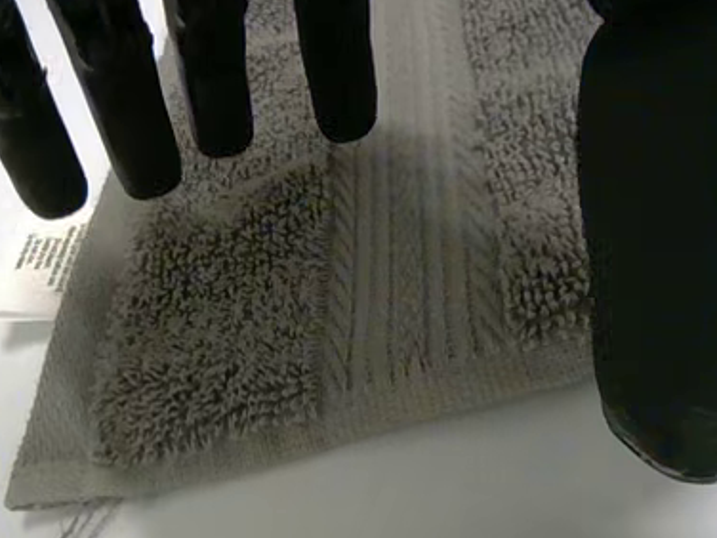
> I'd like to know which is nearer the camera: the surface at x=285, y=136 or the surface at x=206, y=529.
The surface at x=206, y=529.
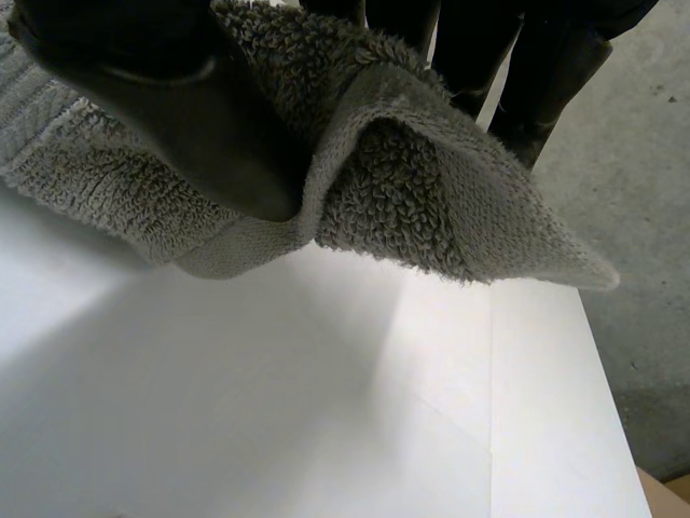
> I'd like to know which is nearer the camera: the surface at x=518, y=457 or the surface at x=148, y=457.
The surface at x=148, y=457.
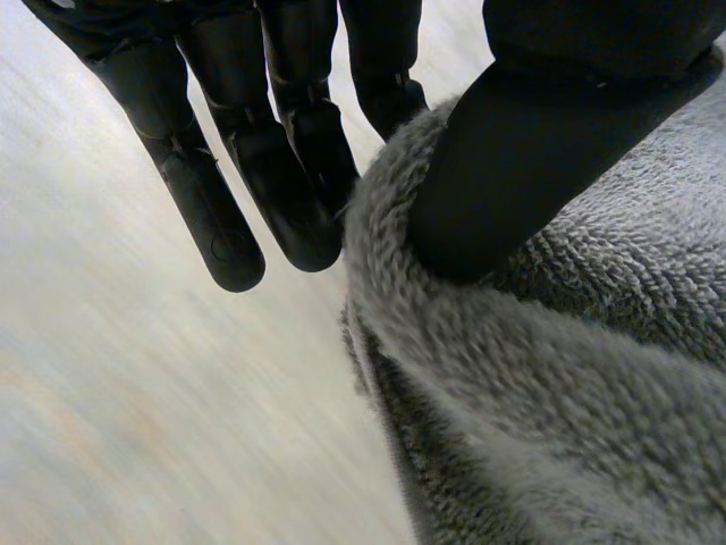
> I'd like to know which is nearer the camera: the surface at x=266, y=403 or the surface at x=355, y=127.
The surface at x=266, y=403.
